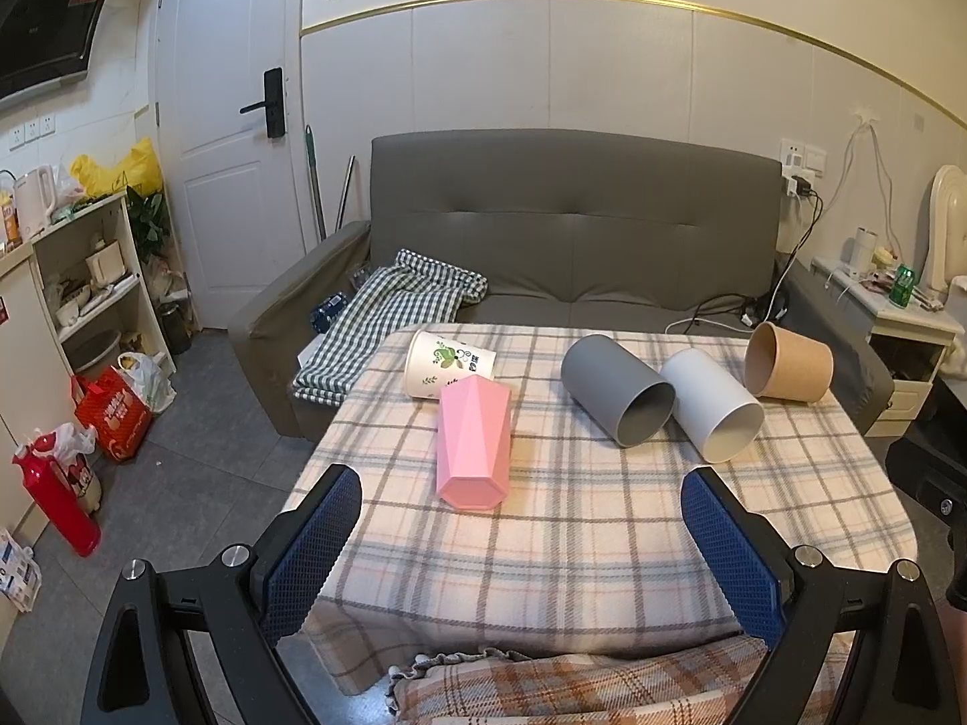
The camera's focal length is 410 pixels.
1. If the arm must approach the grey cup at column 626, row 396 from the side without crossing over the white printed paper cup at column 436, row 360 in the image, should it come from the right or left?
right
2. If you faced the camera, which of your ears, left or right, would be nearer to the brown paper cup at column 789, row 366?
left
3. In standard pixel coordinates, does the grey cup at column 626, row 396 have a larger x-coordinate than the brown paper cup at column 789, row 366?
no
